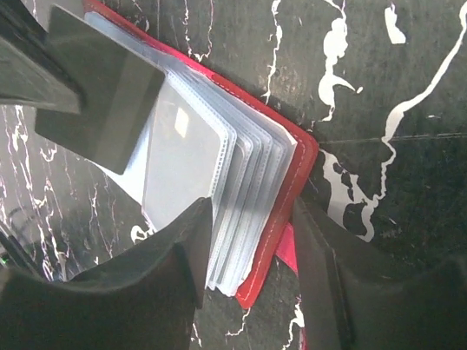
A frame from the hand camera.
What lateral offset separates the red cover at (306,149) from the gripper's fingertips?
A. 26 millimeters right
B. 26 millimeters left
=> A
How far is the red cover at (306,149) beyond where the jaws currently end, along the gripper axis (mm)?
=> 8 millimeters
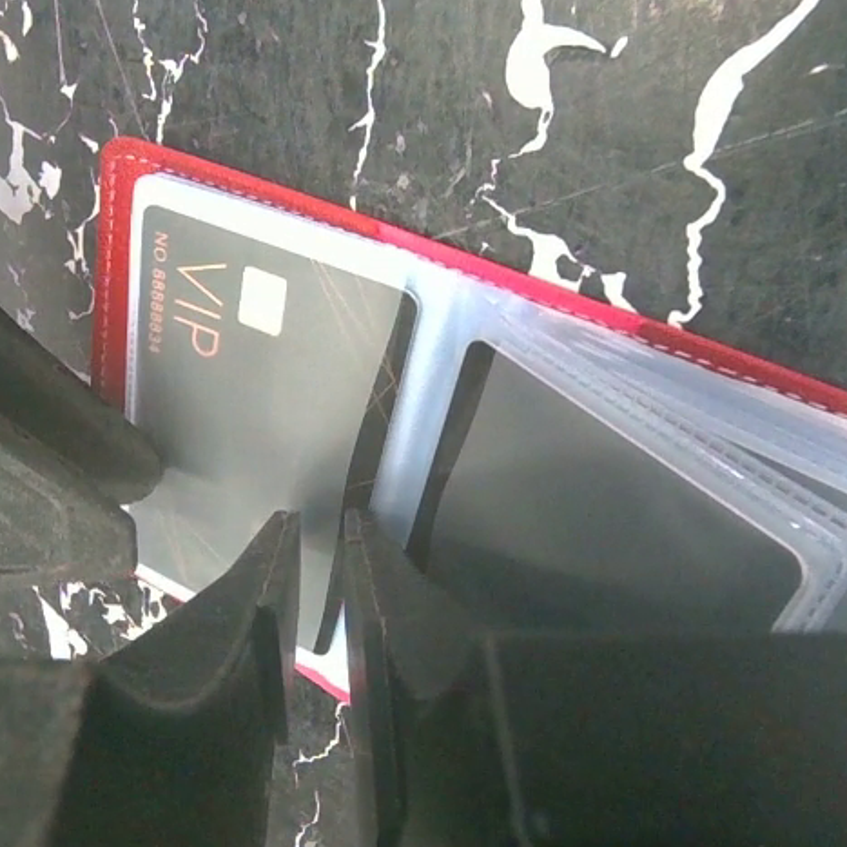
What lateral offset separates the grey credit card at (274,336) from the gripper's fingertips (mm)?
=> 2 millimeters left
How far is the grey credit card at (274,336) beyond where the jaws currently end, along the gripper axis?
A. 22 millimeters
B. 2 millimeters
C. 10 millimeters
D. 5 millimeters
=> A
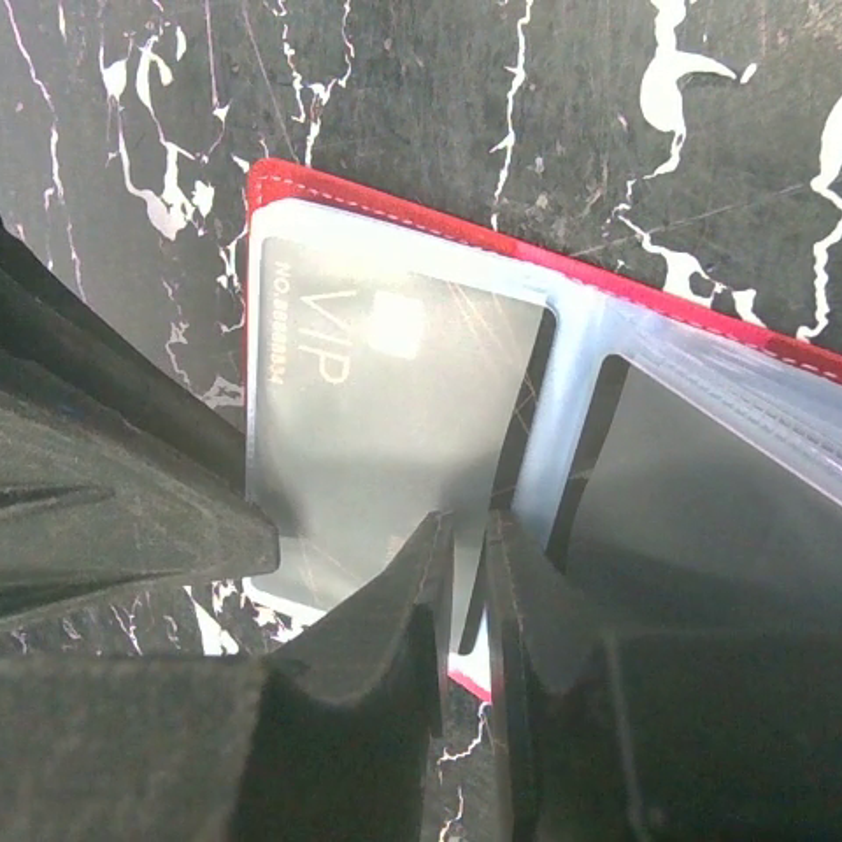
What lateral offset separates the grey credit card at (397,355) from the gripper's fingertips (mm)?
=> 7 millimeters left
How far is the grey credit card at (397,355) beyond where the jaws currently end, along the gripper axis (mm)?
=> 17 millimeters
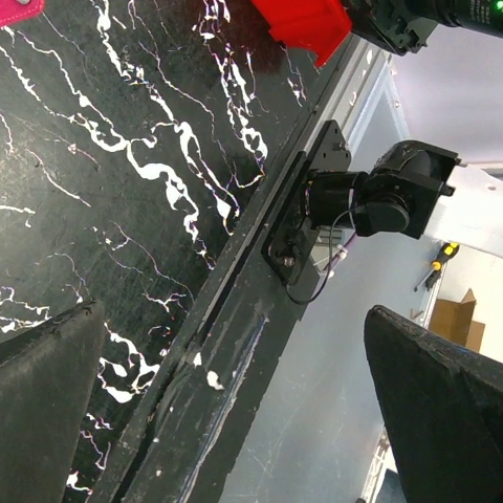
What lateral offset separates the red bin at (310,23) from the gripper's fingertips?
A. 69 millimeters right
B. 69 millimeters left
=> A
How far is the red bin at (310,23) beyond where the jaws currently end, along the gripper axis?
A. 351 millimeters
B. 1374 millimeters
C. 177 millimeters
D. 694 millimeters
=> A
